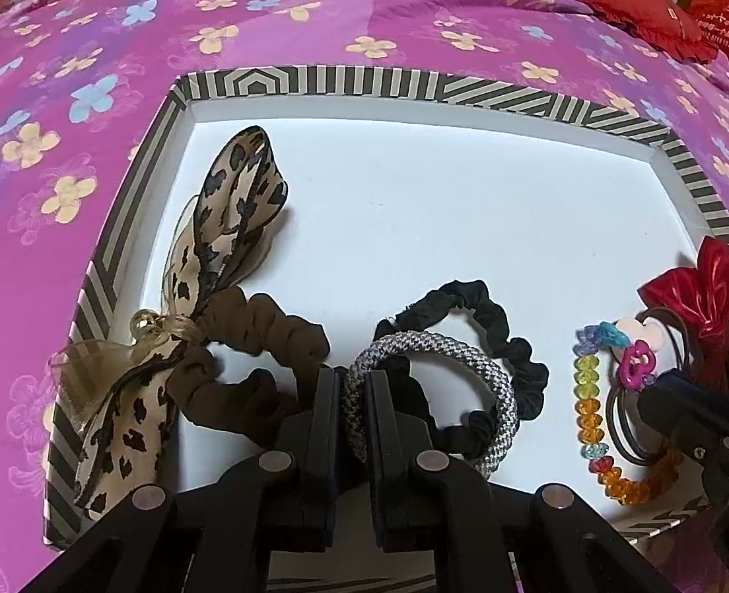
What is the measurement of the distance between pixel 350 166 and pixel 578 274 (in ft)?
0.422

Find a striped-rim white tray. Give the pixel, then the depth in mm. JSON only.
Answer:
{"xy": [420, 87], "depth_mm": 206}

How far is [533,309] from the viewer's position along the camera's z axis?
0.171 metres

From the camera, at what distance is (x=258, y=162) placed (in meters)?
0.125

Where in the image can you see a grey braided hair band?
(493, 385)

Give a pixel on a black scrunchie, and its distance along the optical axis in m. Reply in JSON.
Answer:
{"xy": [516, 346], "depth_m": 0.150}

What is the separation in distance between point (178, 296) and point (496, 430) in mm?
120

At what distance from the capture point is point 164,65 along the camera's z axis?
0.245m

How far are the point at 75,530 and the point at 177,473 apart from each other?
0.045m

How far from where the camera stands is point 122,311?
0.140 meters

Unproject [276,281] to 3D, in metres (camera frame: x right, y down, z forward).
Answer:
(-0.037, -0.006, 0.167)

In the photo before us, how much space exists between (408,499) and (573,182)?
216mm

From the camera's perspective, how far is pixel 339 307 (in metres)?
0.163

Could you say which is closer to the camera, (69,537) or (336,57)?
(69,537)

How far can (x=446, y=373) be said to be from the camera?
153 millimetres

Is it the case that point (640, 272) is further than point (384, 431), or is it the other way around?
point (640, 272)

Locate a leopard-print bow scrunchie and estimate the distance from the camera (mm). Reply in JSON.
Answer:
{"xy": [229, 226], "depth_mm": 131}

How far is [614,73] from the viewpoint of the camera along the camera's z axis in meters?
0.335

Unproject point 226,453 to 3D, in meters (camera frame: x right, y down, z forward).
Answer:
(-0.048, 0.055, 0.130)

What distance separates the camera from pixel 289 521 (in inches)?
2.63

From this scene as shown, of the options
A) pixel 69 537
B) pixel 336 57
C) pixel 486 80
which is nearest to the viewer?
pixel 69 537
